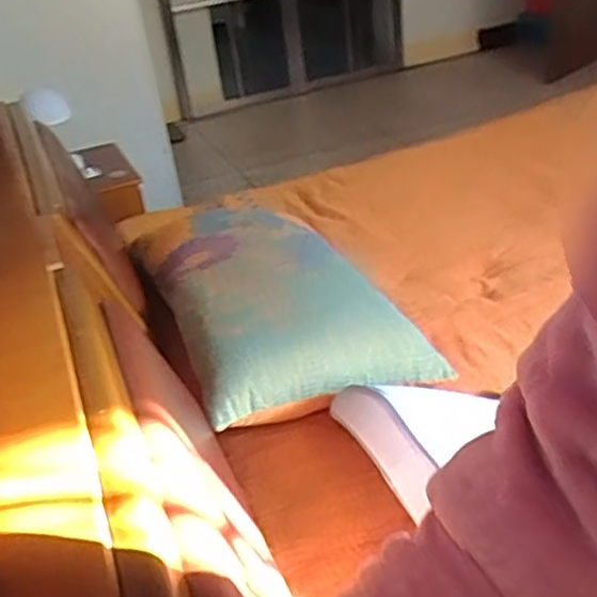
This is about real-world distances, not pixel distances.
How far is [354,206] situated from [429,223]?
19.4cm

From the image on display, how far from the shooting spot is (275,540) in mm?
920

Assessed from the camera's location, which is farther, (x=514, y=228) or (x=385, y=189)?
(x=385, y=189)

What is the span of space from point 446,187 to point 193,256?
76.1cm

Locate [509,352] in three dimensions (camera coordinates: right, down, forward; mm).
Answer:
(353, 91, 1212)

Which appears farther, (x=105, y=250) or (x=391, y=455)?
(x=105, y=250)

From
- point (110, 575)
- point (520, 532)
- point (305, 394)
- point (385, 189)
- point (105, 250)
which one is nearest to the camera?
point (520, 532)

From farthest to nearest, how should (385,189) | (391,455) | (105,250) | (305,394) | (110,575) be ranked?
(385,189) → (105,250) → (305,394) → (391,455) → (110,575)

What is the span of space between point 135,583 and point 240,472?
1.678ft

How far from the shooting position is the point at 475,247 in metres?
1.525

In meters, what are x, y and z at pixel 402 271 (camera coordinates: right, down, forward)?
(0.214, -0.055, 1.502)

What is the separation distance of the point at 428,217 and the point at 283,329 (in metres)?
0.715

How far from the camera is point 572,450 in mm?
290

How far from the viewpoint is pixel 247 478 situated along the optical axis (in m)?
1.006

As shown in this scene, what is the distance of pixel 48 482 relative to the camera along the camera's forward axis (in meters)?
0.580

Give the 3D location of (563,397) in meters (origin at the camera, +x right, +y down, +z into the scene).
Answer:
(0.108, 0.041, 0.296)

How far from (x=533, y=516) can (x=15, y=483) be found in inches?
17.30

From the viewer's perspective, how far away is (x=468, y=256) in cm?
150.5

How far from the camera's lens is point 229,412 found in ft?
3.221

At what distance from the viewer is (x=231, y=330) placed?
1.081 metres

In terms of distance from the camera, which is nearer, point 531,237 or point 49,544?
point 49,544

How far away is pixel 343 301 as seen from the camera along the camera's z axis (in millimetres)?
1140

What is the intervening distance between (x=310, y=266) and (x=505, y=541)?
38.18 inches
